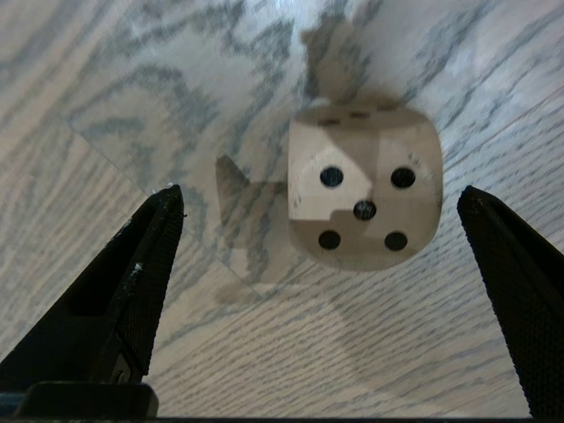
So how far away from us is the wooden floor at x=31, y=117 in this picture?
Options: 17.1 cm | 11.6 cm | 25.3 cm | 7.9 cm

17.1 cm

How far is it from the wooden floor at x=31, y=117 over to point x=301, y=267?
Options: 14.2 cm | 38.4 cm | 23.4 cm | 63.2 cm

14.2 cm

Given point x=301, y=267 and point x=160, y=86, return the one farther from the camera.
Options: point x=301, y=267 | point x=160, y=86

point x=301, y=267

How distant is point x=382, y=26 from point x=160, y=86?
Options: 20.1 cm | 44.1 cm | 9.2 cm

9.2 cm

Measure the straight-line distance from point x=202, y=120 to point x=215, y=181.
Options: 6.1 cm | 1.3 cm | 2.8 cm | 0.6 cm

2.8 cm

